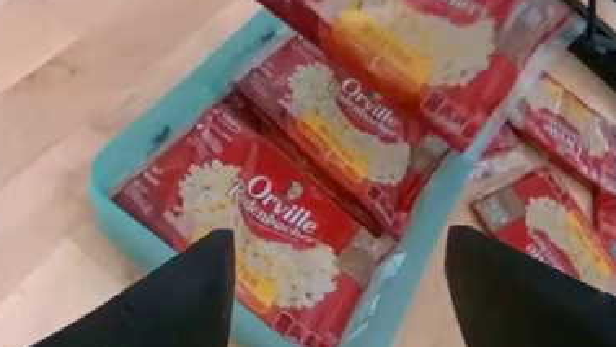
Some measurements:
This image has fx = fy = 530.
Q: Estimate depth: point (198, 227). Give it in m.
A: 0.304 metres
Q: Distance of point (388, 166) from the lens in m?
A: 0.387 metres
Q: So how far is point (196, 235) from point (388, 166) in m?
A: 0.154 metres
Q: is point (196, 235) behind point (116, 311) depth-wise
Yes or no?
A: yes
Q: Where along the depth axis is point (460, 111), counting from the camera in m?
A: 0.310 metres
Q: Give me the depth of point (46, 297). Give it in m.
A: 0.285 metres
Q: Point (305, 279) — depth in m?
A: 0.322 metres
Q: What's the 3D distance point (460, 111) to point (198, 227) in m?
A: 0.167 metres
